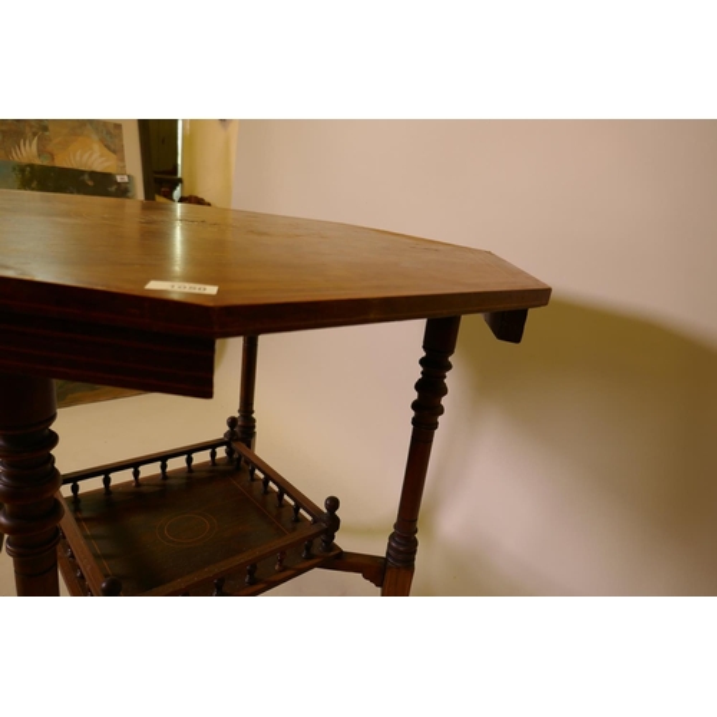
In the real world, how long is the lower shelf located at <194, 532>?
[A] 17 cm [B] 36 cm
[B] 36 cm
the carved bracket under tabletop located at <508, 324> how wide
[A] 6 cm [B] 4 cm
[B] 4 cm
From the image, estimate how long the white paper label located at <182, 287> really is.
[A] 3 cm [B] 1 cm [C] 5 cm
[C] 5 cm
